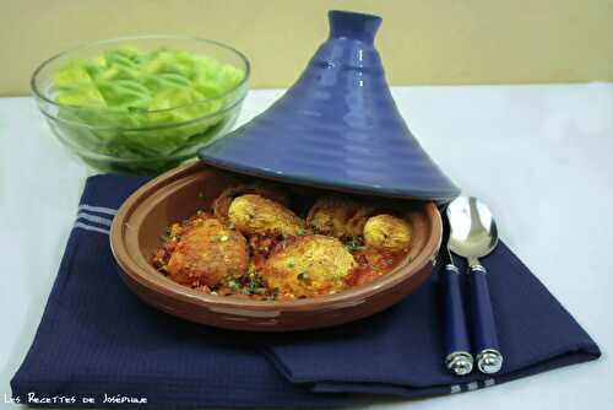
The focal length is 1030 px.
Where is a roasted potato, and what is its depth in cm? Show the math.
Pixel: (308, 266)
Endpoints: (261, 274), (353, 259)
Apparent size = √((353 - 261)² + (274 - 259)²) = 93 px
Physical size ≈ 6.9 cm
Depth = focal length · physical size / apparent size = 1030 · 6.9 / 93 = 76.4 cm
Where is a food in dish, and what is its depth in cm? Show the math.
Pixel: (282, 244)
Endpoints: (155, 254), (410, 239)
Apparent size = √((410 - 155)² + (254 - 239)²) = 255 px
Physical size ≈ 19.9 cm
Depth = focal length · physical size / apparent size = 1030 · 19.9 / 255 = 80.4 cm
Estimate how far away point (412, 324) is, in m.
0.780
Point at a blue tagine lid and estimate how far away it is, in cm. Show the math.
Pixel: (336, 127)
Endpoints: (201, 149), (412, 134)
Apparent size = √((412 - 201)² + (149 - 134)²) = 212 px
Physical size ≈ 17.4 cm
Depth = focal length · physical size / apparent size = 1030 · 17.4 / 212 = 84.5 cm
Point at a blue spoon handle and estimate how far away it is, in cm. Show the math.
Pixel: (455, 324)
Endpoints: (449, 264), (461, 375)
Apparent size = √((461 - 449)² + (375 - 264)²) = 112 px
Physical size ≈ 8.1 cm
Depth = focal length · physical size / apparent size = 1030 · 8.1 / 112 = 74.5 cm
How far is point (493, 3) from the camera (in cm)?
128.0
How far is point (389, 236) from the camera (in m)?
0.810
